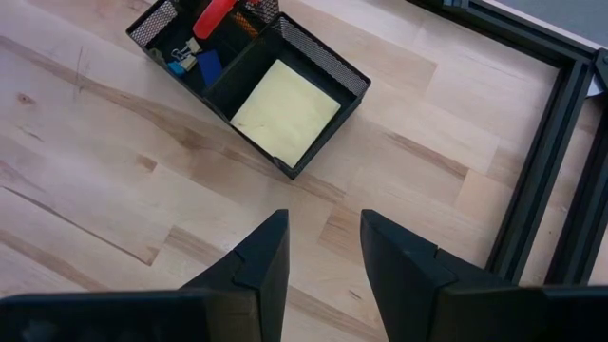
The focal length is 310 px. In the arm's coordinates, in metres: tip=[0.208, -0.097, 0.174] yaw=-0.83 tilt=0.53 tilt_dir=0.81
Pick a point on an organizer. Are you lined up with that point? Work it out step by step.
Organizer: pixel (260, 41)
Where the gripper would land: (321, 222)
Gap right in the image ≈ -0.055 m
Gap up in the image ≈ 0.162 m
Image right, in the arm's axes = (cos(yaw), sin(yaw)) = (cos(-0.83), sin(-0.83)) = (0.675, -0.738)
Image up, in the arm's axes = (-sin(yaw), cos(yaw)) = (0.738, 0.675)
Move = gap right × image right + gap up × image up = -0.055 × (0.675, -0.738) + 0.162 × (0.738, 0.675) = (0.082, 0.150) m
Target = tip + move = (0.208, -0.097) + (0.082, 0.150) = (0.290, 0.053) m
Distance to move = √(0.082² + 0.150²) = 0.171 m
Lined up (within 0.02 m)? 0.171 ≥ 0.02, so no
